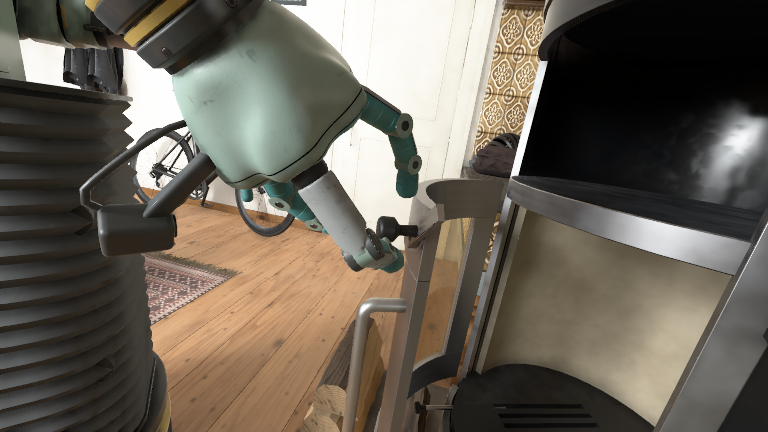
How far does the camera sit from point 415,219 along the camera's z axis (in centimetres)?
29.0

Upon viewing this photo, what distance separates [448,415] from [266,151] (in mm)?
673

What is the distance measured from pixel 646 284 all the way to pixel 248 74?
81.0 cm

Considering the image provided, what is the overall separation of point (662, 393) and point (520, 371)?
10.46 inches

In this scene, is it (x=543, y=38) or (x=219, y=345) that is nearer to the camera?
(x=543, y=38)

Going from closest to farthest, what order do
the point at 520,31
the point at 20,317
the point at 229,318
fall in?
1. the point at 20,317
2. the point at 229,318
3. the point at 520,31

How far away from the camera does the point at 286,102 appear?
11.7cm

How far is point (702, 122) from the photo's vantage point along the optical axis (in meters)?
0.546

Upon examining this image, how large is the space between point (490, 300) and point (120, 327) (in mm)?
682

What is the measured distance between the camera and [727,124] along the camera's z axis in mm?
525

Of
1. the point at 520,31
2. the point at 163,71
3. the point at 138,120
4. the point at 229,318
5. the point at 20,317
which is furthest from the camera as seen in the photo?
the point at 138,120

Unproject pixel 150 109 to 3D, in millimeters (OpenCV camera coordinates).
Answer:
(-2019, -921, 2515)

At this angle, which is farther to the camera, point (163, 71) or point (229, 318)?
point (163, 71)

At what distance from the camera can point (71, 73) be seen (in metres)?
2.442

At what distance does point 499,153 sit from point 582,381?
107.7 centimetres

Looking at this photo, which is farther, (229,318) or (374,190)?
(374,190)

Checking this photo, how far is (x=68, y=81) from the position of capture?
244.5 centimetres

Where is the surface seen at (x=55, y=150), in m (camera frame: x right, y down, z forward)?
(-0.403, -0.080, 0.357)

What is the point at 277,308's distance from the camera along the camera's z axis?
1.366 m

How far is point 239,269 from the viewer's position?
1.661m

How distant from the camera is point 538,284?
676mm

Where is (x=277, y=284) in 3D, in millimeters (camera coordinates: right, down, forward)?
(-572, 368, 1564)

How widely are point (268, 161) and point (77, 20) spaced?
74.4 cm
